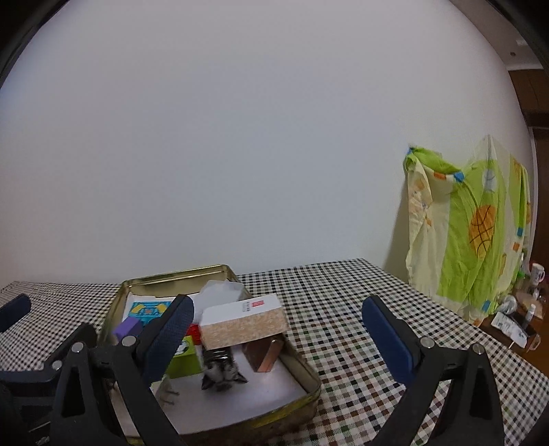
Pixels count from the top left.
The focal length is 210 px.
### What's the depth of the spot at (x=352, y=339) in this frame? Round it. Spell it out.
Twenty-three centimetres.

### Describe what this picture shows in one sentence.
Black gripper fingers reach over a table with a black and white checkered cover, where an open container holds a mix of small items, with a plain pale wall behind and a bright green and yellow patterned cloth hanging at the right.

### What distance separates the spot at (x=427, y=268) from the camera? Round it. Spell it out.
Forty-two centimetres.

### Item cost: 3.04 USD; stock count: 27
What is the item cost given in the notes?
3.04 USD

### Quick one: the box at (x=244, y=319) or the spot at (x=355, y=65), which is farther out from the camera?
The spot at (x=355, y=65).

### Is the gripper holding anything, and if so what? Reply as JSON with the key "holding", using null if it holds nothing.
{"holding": null}

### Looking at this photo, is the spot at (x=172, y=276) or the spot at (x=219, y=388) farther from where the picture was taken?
The spot at (x=172, y=276).

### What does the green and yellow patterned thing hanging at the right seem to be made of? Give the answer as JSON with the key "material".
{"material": "fabric"}

